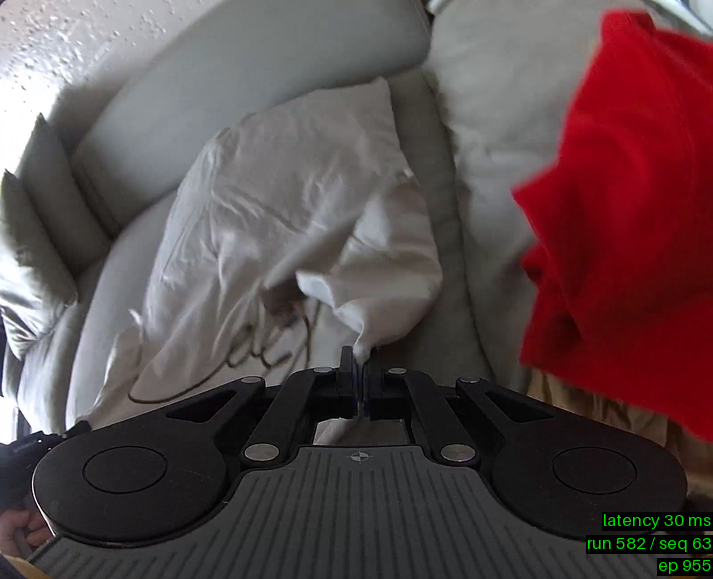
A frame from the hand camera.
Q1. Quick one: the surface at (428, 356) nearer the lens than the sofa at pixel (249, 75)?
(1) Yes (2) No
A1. (1) Yes

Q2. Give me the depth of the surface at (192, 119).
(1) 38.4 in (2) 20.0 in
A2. (2) 20.0 in

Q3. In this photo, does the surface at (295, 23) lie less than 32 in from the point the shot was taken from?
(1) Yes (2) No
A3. (1) Yes

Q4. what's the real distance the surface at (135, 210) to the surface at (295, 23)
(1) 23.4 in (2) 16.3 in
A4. (1) 23.4 in

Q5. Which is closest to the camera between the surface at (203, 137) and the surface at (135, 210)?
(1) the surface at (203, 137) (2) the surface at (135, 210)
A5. (1) the surface at (203, 137)

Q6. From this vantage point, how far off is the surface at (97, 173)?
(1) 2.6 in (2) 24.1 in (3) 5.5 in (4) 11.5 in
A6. (2) 24.1 in

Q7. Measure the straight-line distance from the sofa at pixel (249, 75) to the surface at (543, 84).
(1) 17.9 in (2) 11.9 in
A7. (1) 17.9 in

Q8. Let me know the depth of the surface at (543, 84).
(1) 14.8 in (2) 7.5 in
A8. (2) 7.5 in

